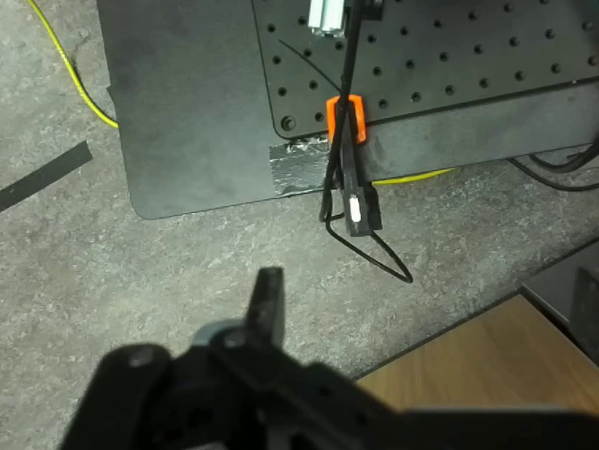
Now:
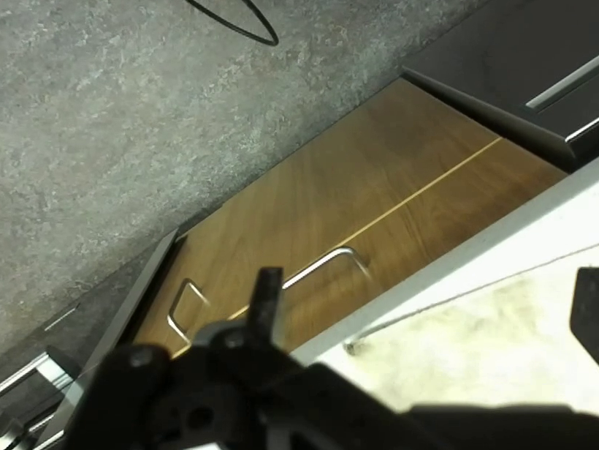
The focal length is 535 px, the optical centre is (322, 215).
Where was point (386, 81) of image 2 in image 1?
[503, 293]
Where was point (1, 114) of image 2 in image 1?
[139, 281]
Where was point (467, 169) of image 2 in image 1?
out of view
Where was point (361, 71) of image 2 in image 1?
[477, 279]
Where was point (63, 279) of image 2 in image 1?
hidden
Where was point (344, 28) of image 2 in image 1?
[463, 238]
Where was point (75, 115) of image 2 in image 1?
[202, 289]
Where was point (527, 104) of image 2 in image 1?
out of view
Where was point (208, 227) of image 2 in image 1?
hidden
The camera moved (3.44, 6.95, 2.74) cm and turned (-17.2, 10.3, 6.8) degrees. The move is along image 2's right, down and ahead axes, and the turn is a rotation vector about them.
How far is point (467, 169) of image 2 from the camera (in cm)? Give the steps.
Match in image 1: out of view, so can't triangulate
Depth ~ 51.9 cm
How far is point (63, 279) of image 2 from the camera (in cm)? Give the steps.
Match in image 1: hidden, so can't triangulate
Depth ~ 138.7 cm
